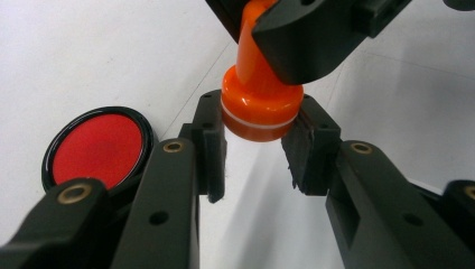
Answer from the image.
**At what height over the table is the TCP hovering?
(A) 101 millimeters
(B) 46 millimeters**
(B)

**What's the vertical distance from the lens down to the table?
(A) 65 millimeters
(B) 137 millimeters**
(B)

